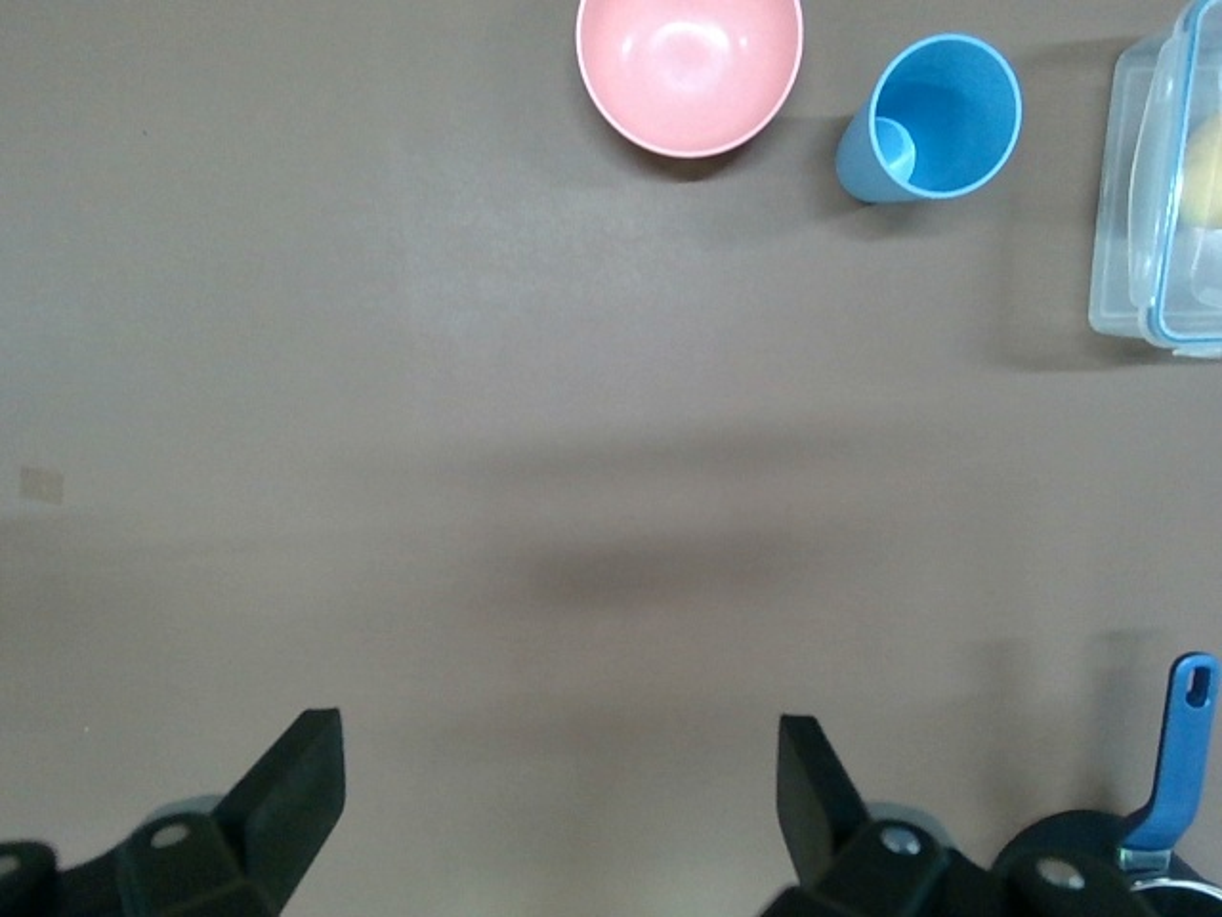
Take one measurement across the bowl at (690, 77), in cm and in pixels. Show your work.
True size ≈ 12.7 cm
Edge pixels: (583, 79), (795, 79)
Size in the image = 795 − 583 = 212 px
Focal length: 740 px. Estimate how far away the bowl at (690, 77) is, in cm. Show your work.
Distance from the camera = focal length × true size / size in the image = 740 × 12.7 / 212 = 44.3 cm
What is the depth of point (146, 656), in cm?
55.6
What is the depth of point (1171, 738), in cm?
48.5
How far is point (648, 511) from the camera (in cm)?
54.1
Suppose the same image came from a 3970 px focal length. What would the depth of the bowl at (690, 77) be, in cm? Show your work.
Distance from the camera = focal length × true size / size in the image = 3970 × 12.7 / 212 = 237.8 cm
